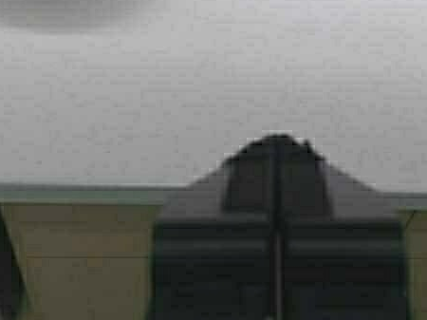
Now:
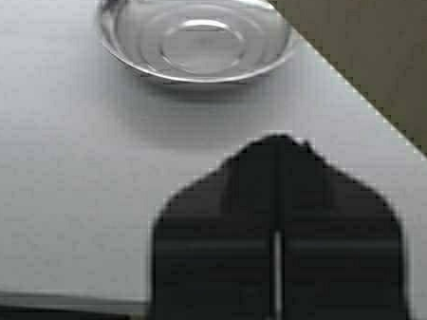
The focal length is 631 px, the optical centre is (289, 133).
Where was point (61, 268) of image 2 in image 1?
out of view
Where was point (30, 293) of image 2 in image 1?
out of view
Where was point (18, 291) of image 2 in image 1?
out of view
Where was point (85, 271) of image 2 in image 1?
out of view
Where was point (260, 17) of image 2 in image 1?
out of view
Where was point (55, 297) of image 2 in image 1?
out of view
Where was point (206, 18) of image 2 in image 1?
out of view
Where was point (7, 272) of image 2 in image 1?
out of view
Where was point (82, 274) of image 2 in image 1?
out of view
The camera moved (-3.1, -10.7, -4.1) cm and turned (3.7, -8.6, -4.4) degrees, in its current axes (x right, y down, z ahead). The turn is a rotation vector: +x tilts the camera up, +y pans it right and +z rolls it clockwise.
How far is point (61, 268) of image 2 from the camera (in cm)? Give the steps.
Match in image 1: out of view, so can't triangulate
Depth by eye: about 63.5 cm
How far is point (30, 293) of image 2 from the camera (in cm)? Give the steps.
Match in image 1: out of view, so can't triangulate
Depth by eye: about 61.5 cm
